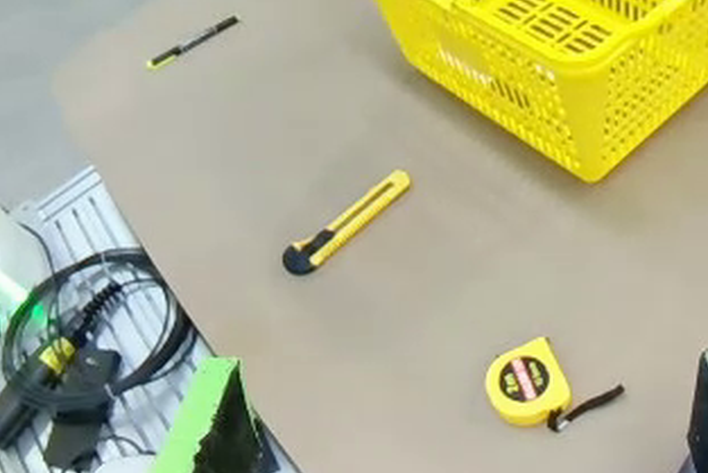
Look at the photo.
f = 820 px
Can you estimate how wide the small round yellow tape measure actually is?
6.0 cm.
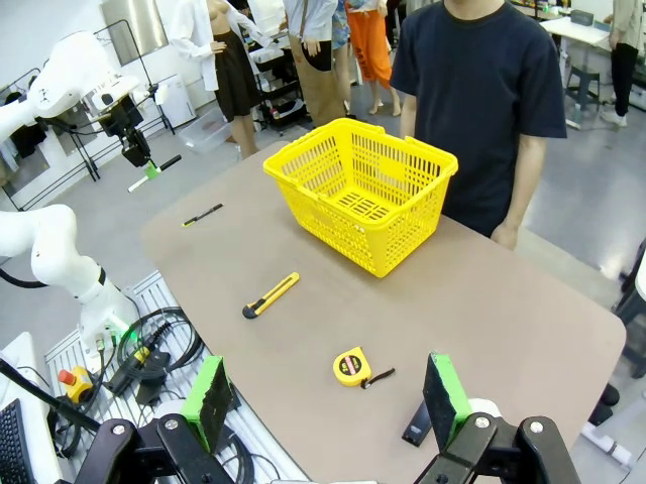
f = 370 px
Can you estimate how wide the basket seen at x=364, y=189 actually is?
37.0 cm.
